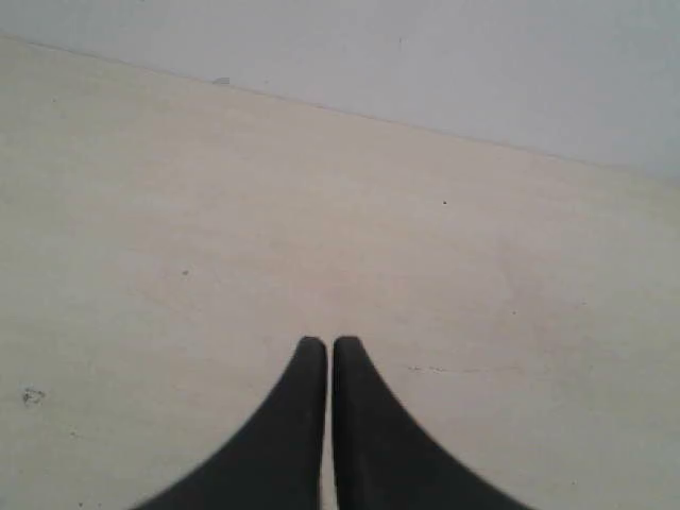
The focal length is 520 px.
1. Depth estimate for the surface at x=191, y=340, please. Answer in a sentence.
The surface at x=191, y=340 lies at roughly 33.1 cm from the camera.
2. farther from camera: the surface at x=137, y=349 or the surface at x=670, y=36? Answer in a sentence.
As for the surface at x=137, y=349 and the surface at x=670, y=36, the farther away is the surface at x=670, y=36.
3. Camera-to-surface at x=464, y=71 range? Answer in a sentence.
The camera sees the surface at x=464, y=71 at a depth of 60.6 cm.
